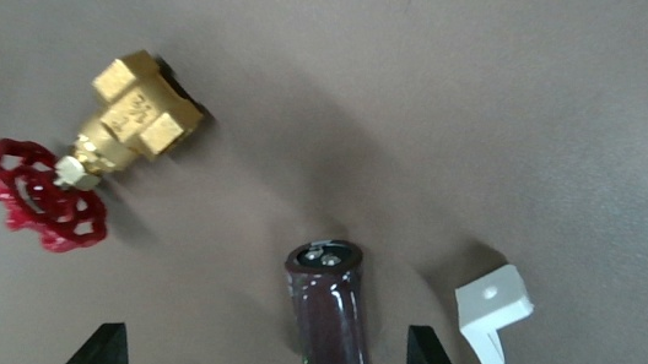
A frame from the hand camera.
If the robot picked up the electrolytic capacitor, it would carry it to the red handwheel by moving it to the left in the frame.
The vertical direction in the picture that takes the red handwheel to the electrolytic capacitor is down.
